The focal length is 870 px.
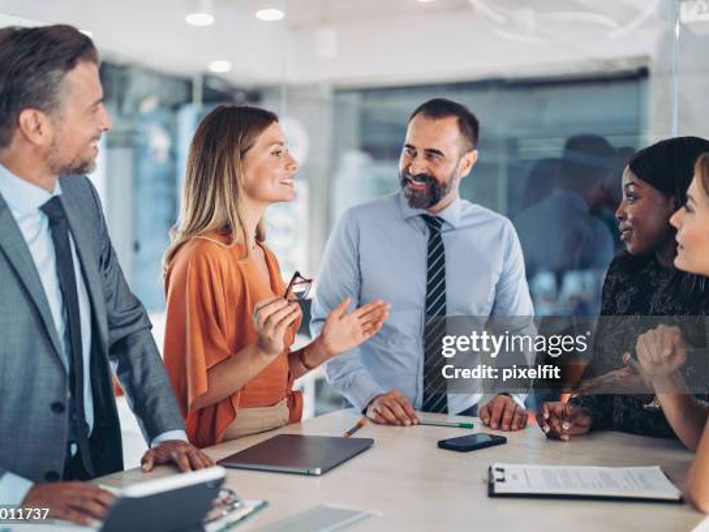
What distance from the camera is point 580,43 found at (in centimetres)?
448

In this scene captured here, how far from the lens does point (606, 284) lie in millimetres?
2521

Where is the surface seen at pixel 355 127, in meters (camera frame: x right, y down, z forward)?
(0.00, -0.97, 6.05)

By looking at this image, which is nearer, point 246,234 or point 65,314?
point 65,314

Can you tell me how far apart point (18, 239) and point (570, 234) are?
2997 mm

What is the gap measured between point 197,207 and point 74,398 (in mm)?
798

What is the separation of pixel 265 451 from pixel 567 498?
28.3 inches

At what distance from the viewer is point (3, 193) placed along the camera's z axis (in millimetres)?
1791

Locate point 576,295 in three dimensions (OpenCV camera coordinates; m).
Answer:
(1.06, 0.14, 4.14)

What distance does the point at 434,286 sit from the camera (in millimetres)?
3016

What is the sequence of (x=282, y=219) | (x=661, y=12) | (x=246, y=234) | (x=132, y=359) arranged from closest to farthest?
(x=132, y=359) → (x=246, y=234) → (x=661, y=12) → (x=282, y=219)

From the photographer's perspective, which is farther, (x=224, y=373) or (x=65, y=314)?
(x=224, y=373)

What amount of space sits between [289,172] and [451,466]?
3.48 ft

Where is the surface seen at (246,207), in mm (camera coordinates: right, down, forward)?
(-314, -170, 2543)

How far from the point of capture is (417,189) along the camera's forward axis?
9.97 ft

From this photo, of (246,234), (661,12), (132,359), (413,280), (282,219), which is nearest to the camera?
(132,359)

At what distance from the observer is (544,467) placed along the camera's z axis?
1.97 meters

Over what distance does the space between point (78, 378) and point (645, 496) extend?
1.21m

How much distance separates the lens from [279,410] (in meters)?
2.45

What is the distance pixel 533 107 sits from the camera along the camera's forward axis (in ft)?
17.1

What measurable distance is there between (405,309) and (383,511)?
139cm

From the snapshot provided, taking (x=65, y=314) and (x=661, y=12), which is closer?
(x=65, y=314)

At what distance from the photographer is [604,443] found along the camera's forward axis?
89.1 inches
